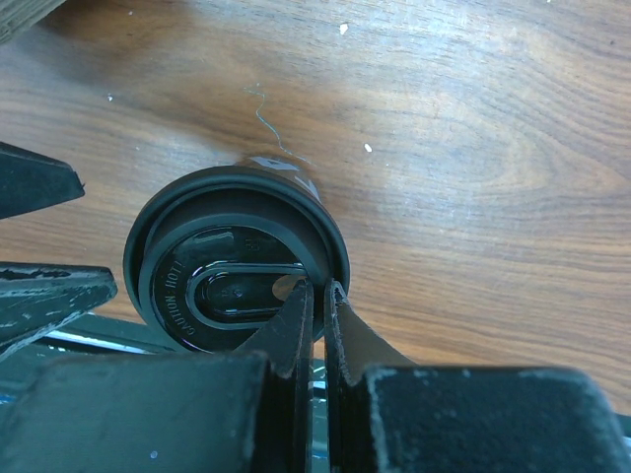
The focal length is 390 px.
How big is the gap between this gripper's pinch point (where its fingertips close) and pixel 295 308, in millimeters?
37

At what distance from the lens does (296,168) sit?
23.5 cm

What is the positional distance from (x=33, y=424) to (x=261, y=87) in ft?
0.702

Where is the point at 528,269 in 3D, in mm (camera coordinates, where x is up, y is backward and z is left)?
(-18, -262, -140)

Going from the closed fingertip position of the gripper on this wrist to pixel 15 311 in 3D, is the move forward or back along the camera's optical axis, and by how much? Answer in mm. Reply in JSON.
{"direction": "back", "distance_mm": 52}

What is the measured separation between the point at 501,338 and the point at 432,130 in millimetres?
164

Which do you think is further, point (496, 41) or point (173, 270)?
point (496, 41)

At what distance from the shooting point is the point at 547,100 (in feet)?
0.713

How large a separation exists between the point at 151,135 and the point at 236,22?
8.2 centimetres

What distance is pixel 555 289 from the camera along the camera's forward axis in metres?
0.267

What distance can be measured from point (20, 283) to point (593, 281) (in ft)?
1.021

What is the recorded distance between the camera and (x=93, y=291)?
0.365ft

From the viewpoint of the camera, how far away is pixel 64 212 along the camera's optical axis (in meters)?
0.251

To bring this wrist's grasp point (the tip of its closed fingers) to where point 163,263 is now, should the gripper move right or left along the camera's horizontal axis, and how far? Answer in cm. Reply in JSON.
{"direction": "left", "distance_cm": 5.7}

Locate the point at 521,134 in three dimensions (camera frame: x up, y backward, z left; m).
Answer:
(0.063, -0.225, -0.116)

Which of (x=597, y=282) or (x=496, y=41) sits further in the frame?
(x=597, y=282)

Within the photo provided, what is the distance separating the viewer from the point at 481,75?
0.698 feet

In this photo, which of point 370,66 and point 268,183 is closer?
point 268,183

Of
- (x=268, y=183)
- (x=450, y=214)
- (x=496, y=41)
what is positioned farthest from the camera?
(x=450, y=214)

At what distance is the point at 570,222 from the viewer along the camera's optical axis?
247 millimetres

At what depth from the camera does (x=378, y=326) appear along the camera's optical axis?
283mm

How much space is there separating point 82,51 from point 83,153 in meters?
0.058

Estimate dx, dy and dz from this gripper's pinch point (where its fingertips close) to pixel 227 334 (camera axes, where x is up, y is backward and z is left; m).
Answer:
(-0.019, -0.006, 0.037)

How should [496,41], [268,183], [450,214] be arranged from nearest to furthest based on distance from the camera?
[268,183]
[496,41]
[450,214]

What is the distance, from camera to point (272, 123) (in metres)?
0.226

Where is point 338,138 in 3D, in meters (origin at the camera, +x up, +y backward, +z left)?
(0.061, -0.229, -0.009)

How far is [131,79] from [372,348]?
0.213 meters
